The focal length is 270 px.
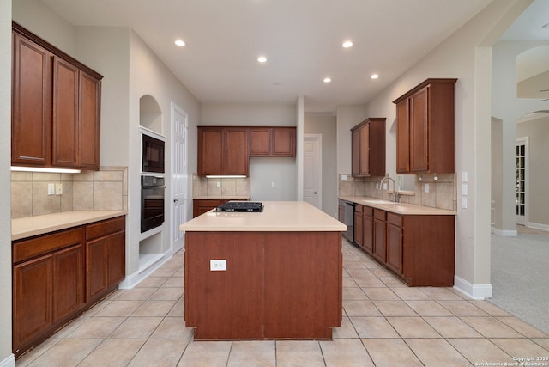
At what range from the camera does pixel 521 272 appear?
144 inches

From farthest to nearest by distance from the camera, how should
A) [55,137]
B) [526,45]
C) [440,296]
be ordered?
[526,45]
[440,296]
[55,137]

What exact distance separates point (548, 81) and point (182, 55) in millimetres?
7962

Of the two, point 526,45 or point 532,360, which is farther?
point 526,45

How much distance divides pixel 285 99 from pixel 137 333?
4.86 m

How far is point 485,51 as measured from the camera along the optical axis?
2857mm

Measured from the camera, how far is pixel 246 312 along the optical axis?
82.0 inches

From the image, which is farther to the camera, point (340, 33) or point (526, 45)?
point (526, 45)

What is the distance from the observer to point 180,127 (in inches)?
189

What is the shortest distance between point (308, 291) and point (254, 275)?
428 millimetres

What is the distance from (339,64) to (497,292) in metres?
3.47

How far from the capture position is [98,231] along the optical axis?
8.62 feet

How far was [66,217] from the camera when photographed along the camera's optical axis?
8.23 feet

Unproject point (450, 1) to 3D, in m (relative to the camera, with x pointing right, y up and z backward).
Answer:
(1.69, 1.74, -2.63)

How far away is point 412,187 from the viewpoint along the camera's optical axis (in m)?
4.23

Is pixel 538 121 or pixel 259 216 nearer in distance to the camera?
pixel 259 216

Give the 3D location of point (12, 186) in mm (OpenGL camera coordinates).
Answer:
(-2265, -30, -2375)

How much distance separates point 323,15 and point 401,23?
0.88 metres

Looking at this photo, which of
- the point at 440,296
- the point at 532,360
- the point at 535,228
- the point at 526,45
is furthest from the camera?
the point at 535,228

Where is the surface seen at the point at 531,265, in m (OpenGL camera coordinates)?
(3.68, -1.17, -3.94)

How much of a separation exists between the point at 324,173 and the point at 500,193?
389 cm

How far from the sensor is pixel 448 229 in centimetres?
317

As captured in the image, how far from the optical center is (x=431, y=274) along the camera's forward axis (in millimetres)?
3188
